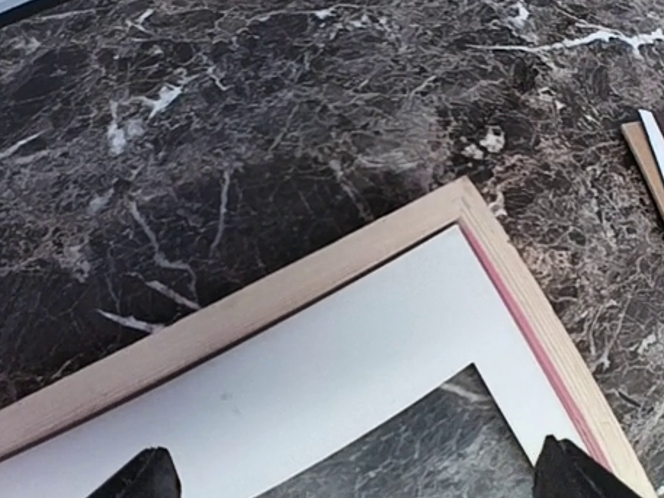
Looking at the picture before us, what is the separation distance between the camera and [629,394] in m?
0.205

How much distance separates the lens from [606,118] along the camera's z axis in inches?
10.08

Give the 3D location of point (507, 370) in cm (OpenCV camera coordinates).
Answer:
(6.9, 4.9, 18.6)

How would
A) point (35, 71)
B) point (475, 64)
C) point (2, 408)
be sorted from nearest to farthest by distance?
point (2, 408) < point (35, 71) < point (475, 64)

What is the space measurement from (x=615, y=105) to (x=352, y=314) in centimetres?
21.5

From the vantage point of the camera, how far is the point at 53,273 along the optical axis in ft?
0.585

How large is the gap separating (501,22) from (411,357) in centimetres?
20.7

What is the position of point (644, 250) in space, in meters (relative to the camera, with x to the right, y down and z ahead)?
(0.167, 0.003, 0.232)

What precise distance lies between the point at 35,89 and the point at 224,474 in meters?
0.189

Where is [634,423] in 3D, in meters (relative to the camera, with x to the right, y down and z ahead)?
(0.144, 0.087, 0.200)

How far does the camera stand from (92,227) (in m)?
0.187

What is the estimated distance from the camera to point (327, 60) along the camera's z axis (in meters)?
0.232

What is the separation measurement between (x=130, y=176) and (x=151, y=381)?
87 mm

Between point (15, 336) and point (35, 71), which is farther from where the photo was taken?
point (35, 71)

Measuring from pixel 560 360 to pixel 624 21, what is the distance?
0.884 ft

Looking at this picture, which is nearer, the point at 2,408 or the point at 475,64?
the point at 2,408

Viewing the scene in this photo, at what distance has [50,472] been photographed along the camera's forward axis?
0.494ft

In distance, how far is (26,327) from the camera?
6.69 inches

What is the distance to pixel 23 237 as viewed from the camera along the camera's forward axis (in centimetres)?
18.0

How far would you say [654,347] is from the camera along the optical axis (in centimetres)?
21.5

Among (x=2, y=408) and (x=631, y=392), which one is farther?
(x=631, y=392)

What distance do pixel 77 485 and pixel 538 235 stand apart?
0.729ft

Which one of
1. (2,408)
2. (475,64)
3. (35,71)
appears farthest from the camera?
(475,64)
